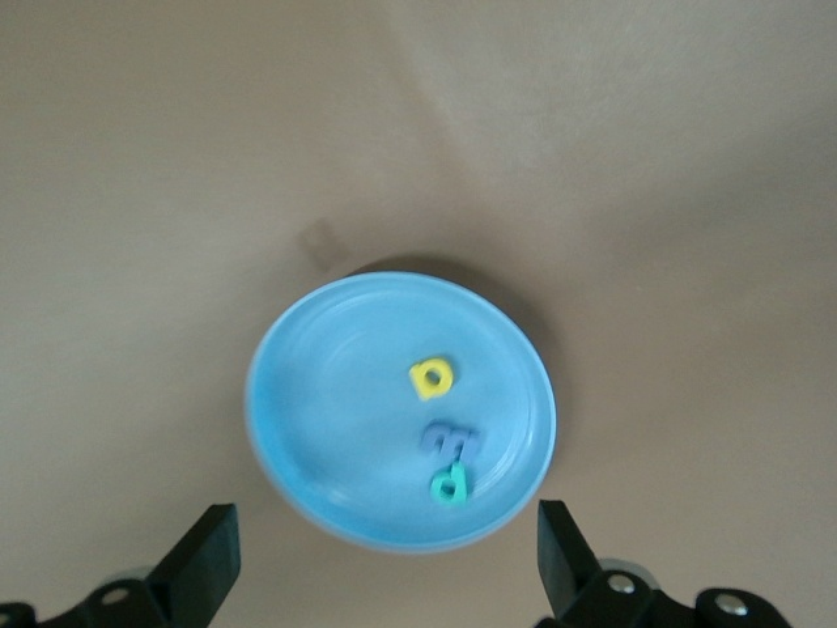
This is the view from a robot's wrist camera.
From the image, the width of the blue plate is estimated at 19.6 cm.
